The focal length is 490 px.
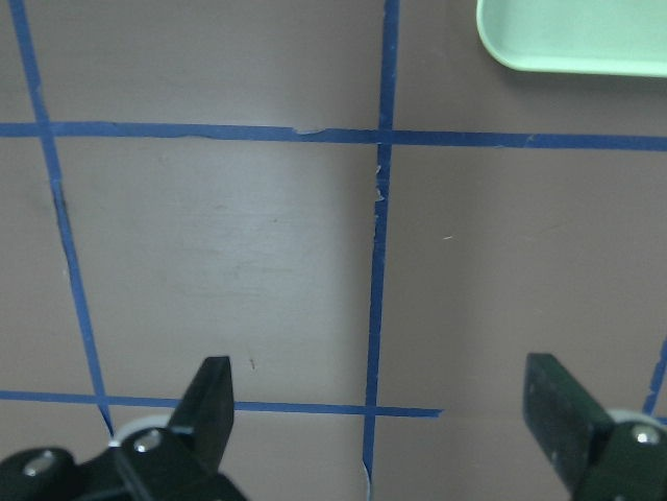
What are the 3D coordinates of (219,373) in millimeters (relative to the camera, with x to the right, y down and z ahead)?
(-33, 33, 131)

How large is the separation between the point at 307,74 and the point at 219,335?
0.215 metres

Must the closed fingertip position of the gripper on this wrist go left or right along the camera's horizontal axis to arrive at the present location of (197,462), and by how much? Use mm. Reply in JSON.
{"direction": "left", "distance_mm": 39}

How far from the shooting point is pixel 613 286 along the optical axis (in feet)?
1.233

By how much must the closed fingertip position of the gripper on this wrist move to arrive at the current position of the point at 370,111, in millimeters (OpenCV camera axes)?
(8, -132, 172)

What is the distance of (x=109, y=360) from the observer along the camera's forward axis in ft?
1.352

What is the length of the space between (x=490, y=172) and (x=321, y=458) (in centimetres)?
29.4

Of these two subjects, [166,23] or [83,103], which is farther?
[83,103]

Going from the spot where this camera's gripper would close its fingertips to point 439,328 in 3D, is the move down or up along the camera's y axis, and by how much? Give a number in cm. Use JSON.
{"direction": "down", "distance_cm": 2.5}

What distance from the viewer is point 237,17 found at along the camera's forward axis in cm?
31.1

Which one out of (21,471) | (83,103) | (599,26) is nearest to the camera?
(21,471)

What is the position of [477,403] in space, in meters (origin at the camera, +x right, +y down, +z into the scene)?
(0.117, 0.133, 0.421)

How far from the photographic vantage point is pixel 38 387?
425mm

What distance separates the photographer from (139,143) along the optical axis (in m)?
0.342

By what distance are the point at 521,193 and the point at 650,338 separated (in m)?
0.170

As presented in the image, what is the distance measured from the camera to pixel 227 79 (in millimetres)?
325

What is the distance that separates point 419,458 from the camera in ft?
1.460

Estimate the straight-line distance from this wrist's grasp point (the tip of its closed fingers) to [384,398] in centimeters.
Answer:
27.7

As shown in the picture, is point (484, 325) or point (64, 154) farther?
point (484, 325)

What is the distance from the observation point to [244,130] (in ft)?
1.107

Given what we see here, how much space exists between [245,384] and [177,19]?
0.284 meters

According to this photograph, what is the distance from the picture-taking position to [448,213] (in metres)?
0.357

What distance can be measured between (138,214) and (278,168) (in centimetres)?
11.2

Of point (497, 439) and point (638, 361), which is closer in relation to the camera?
point (638, 361)

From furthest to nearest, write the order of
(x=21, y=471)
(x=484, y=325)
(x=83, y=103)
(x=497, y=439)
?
(x=497, y=439)
(x=484, y=325)
(x=83, y=103)
(x=21, y=471)

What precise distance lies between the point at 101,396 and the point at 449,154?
0.356 m

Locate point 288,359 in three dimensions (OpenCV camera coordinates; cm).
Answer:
(-4.5, 9.2, 40.7)
